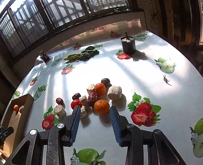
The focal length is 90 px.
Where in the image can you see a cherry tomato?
(76, 103)

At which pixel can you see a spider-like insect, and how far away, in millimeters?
(165, 79), 224 millimeters

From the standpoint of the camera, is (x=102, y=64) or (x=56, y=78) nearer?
(x=102, y=64)

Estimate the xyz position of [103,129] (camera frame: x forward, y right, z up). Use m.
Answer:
(0.189, 0.005, -0.104)

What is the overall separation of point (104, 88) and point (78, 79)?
0.445ft

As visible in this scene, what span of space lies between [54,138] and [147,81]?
0.841 feet

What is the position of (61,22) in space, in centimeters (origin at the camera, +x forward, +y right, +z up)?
(113.5, -59.0, 93.5)

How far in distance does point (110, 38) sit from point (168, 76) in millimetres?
433

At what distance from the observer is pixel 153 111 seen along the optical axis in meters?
0.18

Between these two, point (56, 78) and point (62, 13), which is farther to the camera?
point (62, 13)

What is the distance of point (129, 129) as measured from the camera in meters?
0.07

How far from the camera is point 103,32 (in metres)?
0.57

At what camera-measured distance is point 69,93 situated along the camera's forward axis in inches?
11.91

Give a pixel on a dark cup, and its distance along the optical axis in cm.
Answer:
[128,44], 33.8 cm

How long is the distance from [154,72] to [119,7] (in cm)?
124.4

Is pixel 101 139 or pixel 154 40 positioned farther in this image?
pixel 154 40

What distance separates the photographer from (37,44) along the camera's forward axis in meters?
1.27

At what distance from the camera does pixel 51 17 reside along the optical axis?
104.4cm

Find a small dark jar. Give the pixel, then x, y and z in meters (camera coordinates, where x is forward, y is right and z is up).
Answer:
(44,57), at (0.629, -0.446, 0.204)

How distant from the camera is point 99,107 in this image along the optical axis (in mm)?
202

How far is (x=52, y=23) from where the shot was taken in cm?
112.3
